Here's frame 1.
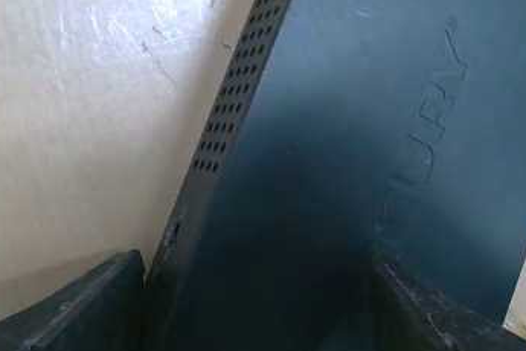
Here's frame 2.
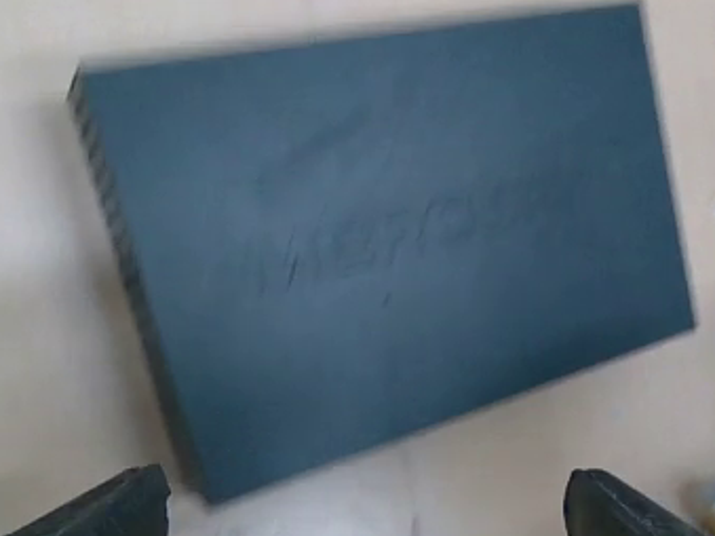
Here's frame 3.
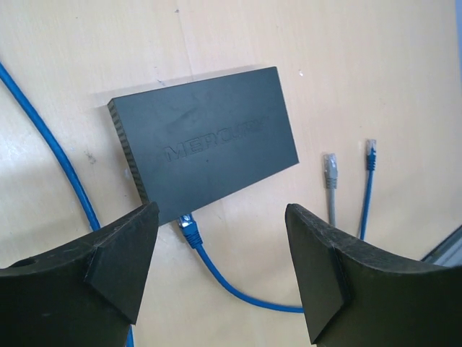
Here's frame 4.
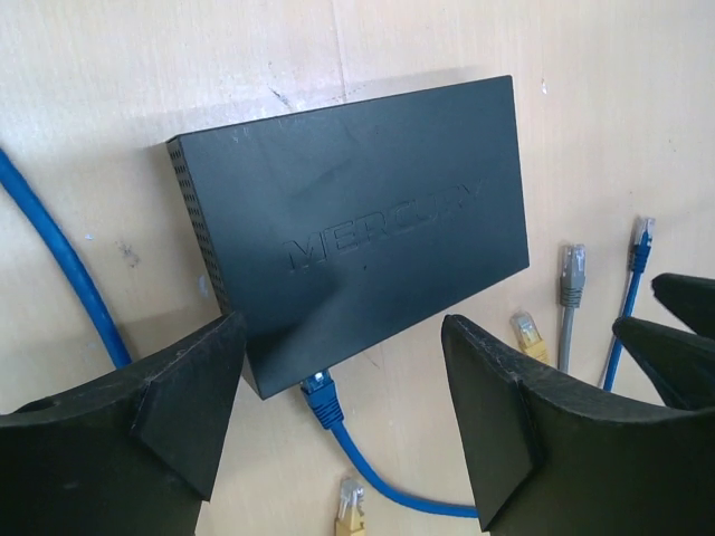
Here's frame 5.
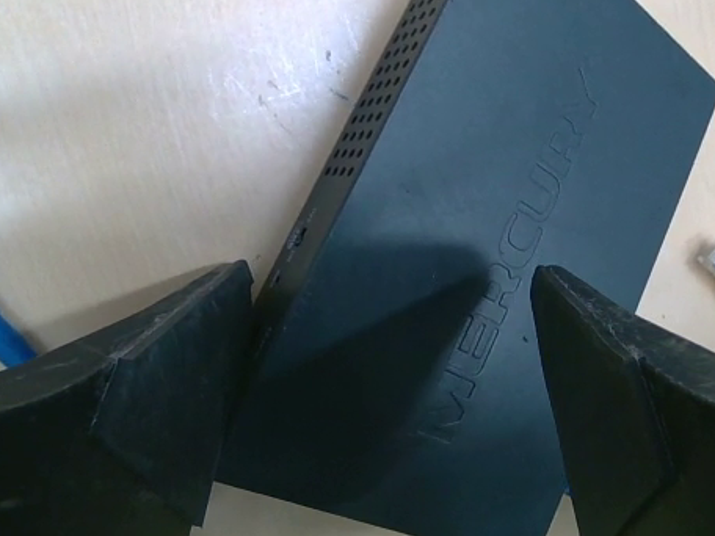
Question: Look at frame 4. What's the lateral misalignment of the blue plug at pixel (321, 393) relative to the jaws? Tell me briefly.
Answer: About 1.1 centimetres left, I think.

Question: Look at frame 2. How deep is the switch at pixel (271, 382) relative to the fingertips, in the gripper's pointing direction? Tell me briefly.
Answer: About 4.3 centimetres along the axis.

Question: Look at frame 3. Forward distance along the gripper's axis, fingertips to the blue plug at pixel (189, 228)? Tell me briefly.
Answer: Around 3.4 centimetres to go.

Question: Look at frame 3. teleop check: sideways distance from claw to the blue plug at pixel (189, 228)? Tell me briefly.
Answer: Roughly 3.0 centimetres left for the blue plug at pixel (189, 228).

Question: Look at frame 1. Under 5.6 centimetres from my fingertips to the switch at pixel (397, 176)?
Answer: yes

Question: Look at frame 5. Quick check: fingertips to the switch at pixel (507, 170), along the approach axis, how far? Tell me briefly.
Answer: Something like 2.4 centimetres.

